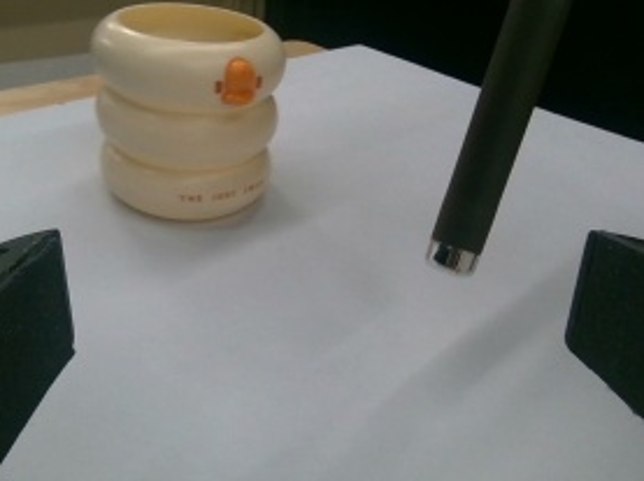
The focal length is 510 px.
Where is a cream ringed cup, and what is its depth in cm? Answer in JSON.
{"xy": [189, 112], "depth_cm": 24.9}
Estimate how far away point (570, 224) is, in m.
0.336
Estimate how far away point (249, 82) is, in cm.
24.2
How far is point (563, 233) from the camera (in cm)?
32.6
